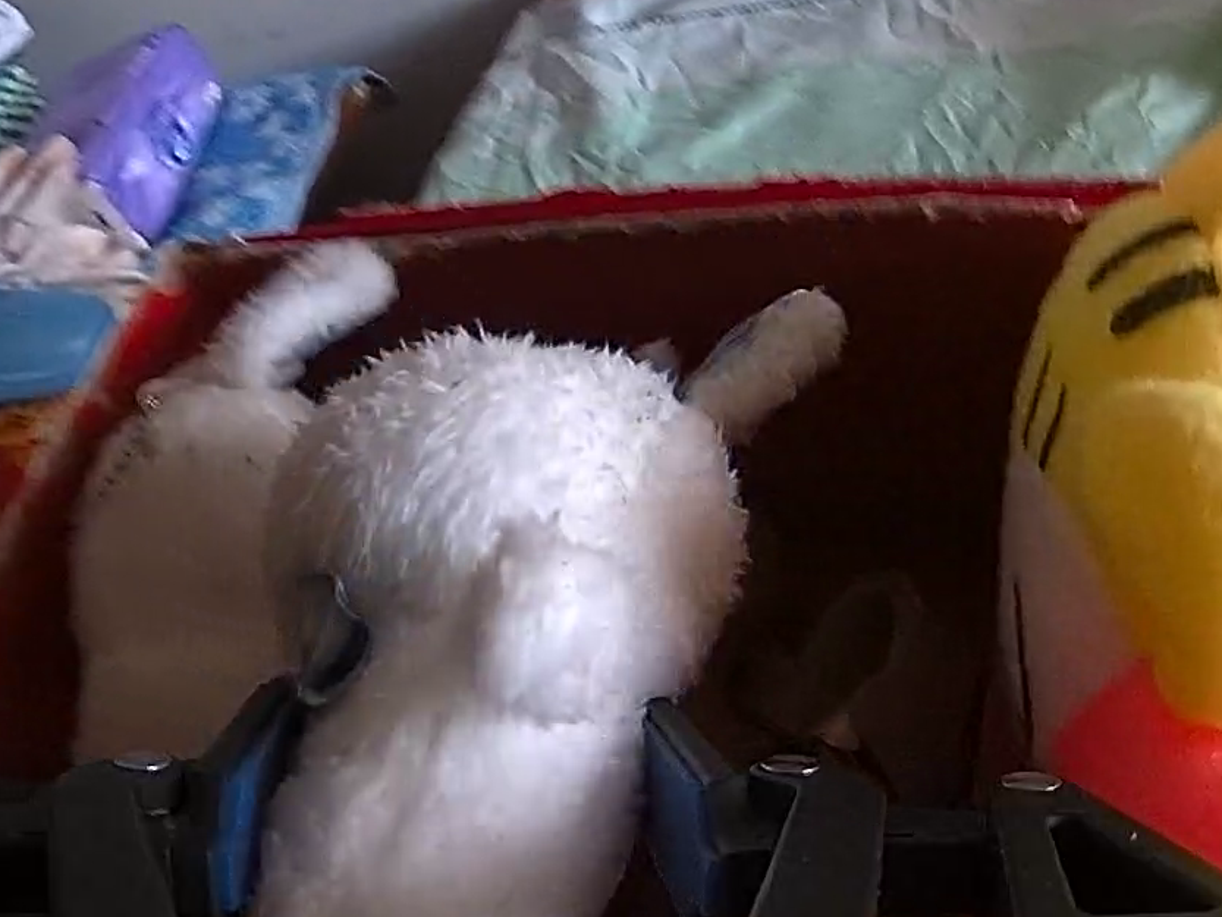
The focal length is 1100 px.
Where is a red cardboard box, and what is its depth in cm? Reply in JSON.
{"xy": [616, 214], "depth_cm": 22.2}
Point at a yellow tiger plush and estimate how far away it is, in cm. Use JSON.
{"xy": [1203, 429], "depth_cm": 10.6}
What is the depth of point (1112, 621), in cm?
11.7
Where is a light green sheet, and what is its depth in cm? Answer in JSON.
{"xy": [836, 77], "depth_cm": 43.1}
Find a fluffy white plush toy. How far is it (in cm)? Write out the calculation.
Position in the image: (514, 502)
Edges: (268, 539), (651, 699)
Size in pixels = √((651 - 268)² + (699 - 539)²) = 415 px
Physical size ≈ 4.8 cm
Distance = focal length · physical size / size in pixels = 1100 · 4.8 / 415 = 12.7 cm
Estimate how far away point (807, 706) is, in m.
0.241
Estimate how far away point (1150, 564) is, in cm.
10.9
